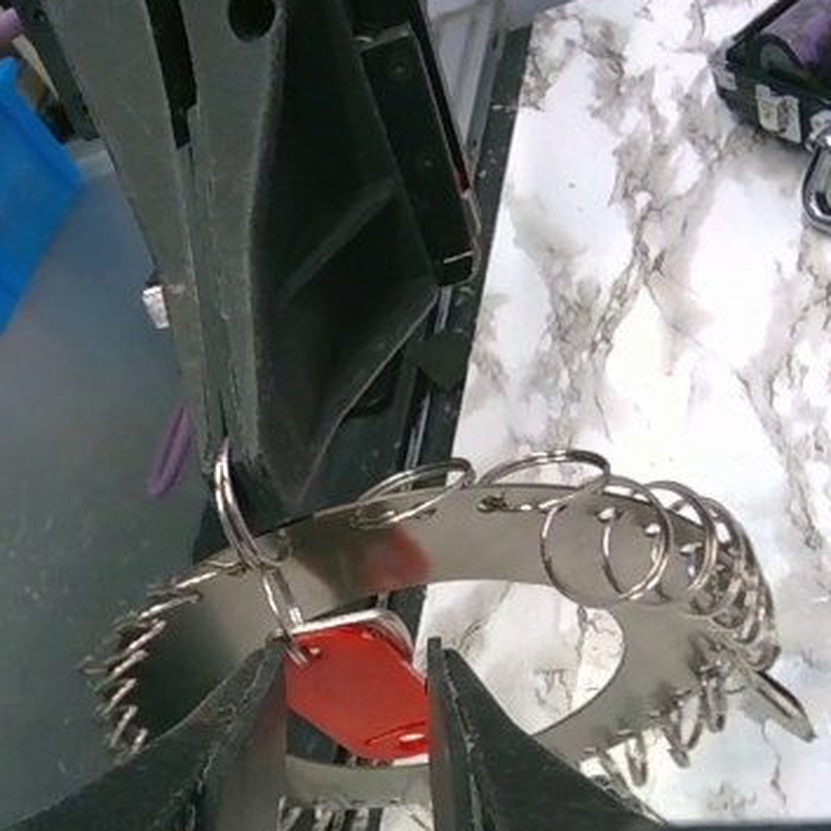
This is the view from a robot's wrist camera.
1. how far r the fingers from the red tag near 357,688
(in millimetres)
Approximately 15 mm.
